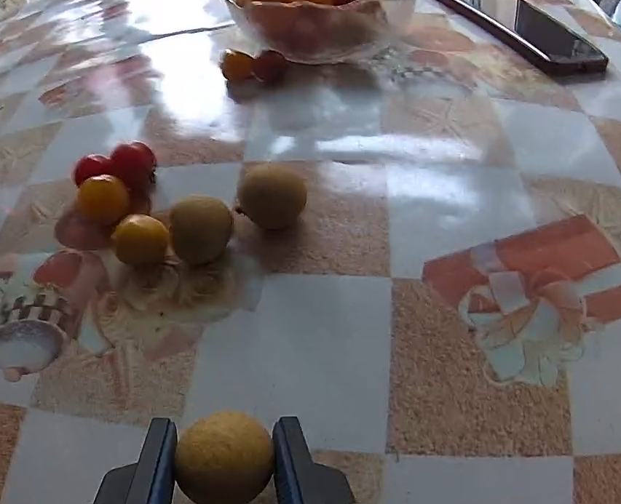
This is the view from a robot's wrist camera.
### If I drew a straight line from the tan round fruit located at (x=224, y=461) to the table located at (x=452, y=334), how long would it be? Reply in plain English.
Straight-line distance, the tan round fruit located at (x=224, y=461) to the table located at (x=452, y=334): 4 inches.

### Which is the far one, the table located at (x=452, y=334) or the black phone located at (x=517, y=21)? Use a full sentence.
Ranking the table located at (x=452, y=334) and the black phone located at (x=517, y=21) by depth, the farther comes out as the black phone.

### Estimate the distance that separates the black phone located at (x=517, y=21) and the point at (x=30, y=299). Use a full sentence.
The black phone located at (x=517, y=21) and the point at (x=30, y=299) sit about 15 inches from each other.

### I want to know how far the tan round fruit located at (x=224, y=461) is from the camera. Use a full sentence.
The tan round fruit located at (x=224, y=461) is at a depth of 4 inches.

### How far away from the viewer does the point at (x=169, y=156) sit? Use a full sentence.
The point at (x=169, y=156) is at a depth of 9 inches.

